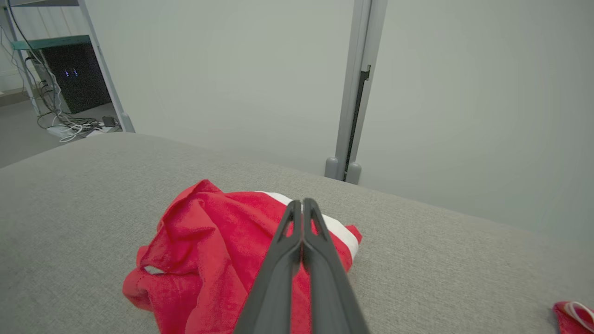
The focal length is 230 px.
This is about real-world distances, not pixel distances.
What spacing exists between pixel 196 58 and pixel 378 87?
0.570 meters

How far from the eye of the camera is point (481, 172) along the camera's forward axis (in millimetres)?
574

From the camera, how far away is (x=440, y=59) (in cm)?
49.6

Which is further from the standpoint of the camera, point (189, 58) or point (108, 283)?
point (189, 58)

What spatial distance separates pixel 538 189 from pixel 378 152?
39.6 cm

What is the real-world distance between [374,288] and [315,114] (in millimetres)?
549

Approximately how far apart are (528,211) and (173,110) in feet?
3.892

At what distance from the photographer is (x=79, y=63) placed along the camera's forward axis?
1.330 metres

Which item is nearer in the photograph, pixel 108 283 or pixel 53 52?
pixel 108 283

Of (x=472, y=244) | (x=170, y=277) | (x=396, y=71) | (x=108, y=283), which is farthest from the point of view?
(x=396, y=71)

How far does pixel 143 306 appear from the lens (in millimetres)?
159

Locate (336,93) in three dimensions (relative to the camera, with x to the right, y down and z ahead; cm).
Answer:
(10.9, -24.6, 62.1)

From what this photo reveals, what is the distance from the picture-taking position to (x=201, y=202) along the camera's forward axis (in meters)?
0.187

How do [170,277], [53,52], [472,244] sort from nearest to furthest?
[170,277] → [472,244] → [53,52]

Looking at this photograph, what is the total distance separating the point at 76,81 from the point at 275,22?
151.5cm

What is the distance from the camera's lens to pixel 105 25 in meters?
0.789

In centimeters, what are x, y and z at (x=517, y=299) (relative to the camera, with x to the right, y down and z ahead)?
(21.9, 11.5, 21.3)

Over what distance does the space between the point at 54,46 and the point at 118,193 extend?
159.6 cm

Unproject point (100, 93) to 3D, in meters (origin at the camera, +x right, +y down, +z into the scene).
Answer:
(-1.315, -0.611, 1.487)

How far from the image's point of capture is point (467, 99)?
51.1 centimetres

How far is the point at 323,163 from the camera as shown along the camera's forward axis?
746 mm

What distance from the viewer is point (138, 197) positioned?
13.03 inches

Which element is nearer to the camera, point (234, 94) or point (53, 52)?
point (234, 94)
